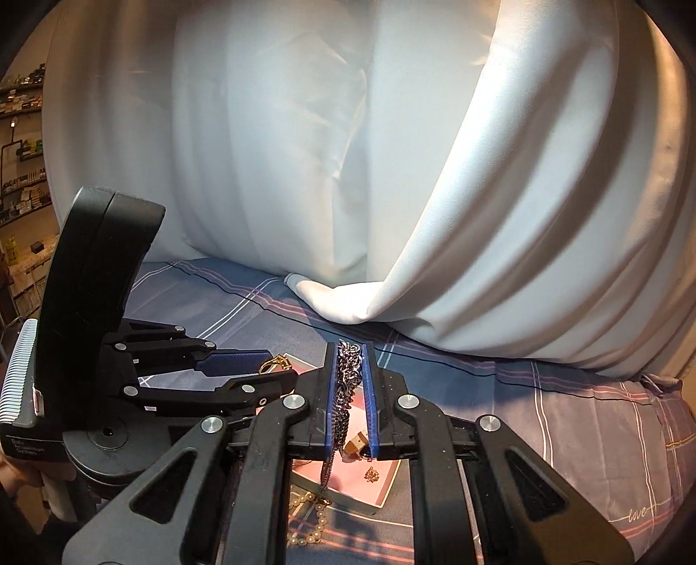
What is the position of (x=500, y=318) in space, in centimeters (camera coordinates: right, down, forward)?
(22.3, 5.5, 34.0)

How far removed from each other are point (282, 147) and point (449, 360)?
1.496ft

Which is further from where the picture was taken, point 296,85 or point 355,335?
point 355,335

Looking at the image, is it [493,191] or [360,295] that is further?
[360,295]

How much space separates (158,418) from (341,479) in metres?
0.269

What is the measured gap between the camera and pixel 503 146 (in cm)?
17.5

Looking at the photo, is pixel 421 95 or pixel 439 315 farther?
pixel 439 315

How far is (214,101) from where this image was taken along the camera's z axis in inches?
12.78

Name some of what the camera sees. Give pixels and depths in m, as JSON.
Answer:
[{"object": "tiny spiky brooch", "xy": [372, 475], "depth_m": 0.264}]

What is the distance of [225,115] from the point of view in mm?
341

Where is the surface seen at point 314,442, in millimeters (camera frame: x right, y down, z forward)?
(-9, 45, 64)

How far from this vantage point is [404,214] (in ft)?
1.127

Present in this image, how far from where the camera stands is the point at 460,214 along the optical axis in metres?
0.222

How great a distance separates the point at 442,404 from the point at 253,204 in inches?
18.59

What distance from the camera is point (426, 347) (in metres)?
0.469

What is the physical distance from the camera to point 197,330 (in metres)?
0.450

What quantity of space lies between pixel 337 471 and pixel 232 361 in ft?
0.719

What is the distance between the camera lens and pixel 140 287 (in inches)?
20.98
